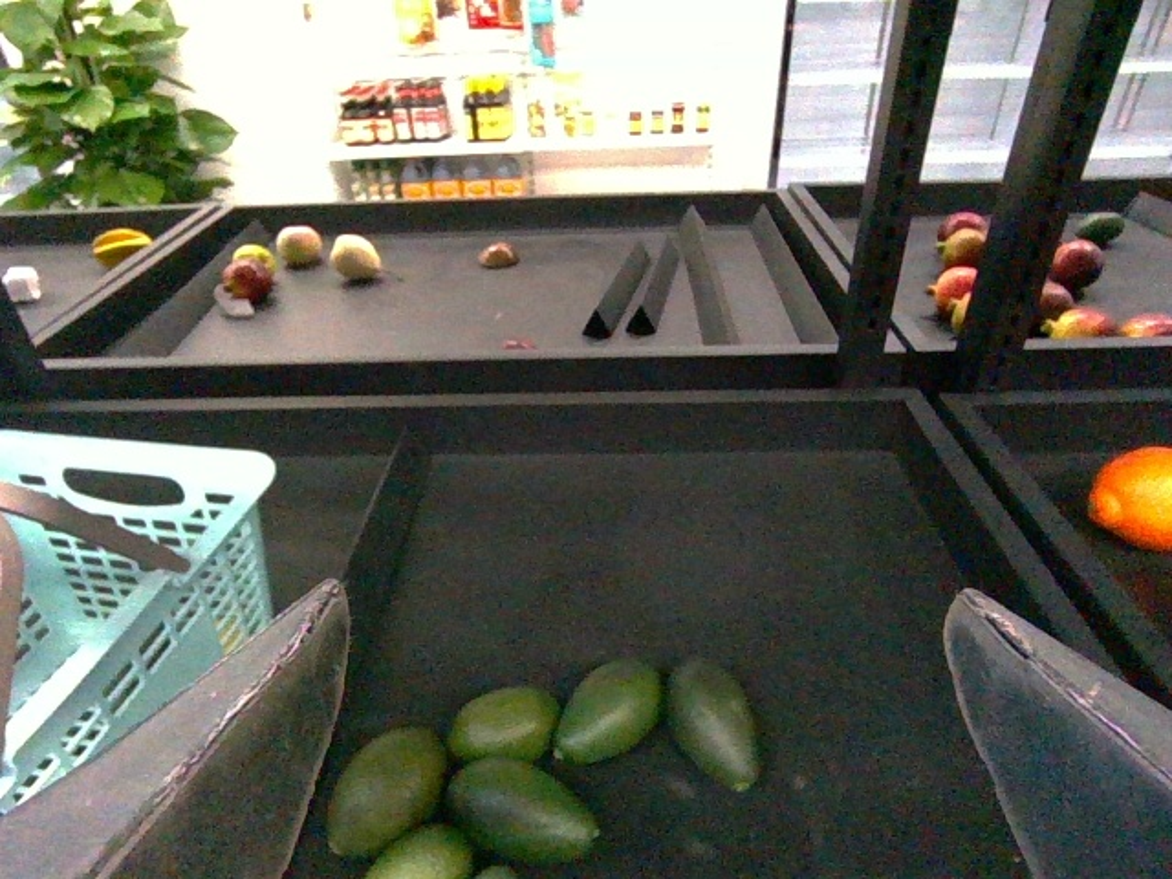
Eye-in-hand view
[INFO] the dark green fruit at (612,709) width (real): 6.0 cm.
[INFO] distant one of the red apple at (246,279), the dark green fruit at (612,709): The red apple.
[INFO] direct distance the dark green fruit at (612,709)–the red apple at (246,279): 109.1 cm.
